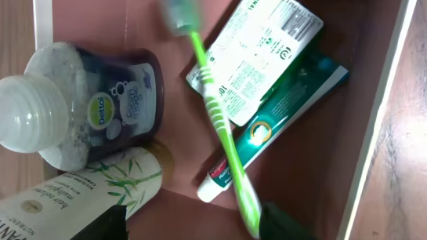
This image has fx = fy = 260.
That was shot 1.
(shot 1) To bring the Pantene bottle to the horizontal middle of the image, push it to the right.
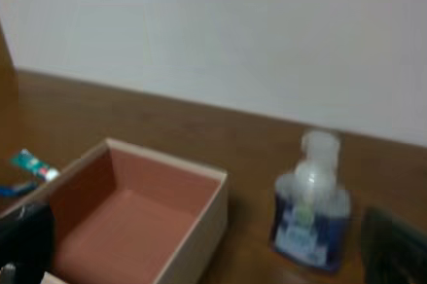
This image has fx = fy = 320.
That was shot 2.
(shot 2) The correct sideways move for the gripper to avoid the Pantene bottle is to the left.
